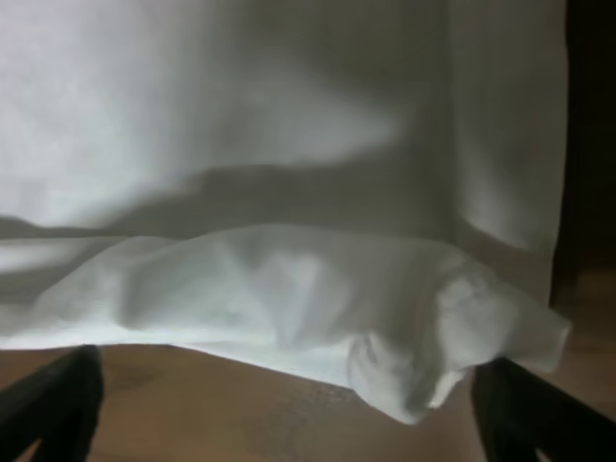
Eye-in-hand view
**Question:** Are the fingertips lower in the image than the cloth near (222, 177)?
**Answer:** yes

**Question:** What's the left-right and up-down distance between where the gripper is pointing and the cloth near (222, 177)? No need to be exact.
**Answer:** left: 0.02 m, then up: 0.04 m

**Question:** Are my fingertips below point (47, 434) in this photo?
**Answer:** no

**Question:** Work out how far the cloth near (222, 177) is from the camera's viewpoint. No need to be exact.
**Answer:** about 0.11 m

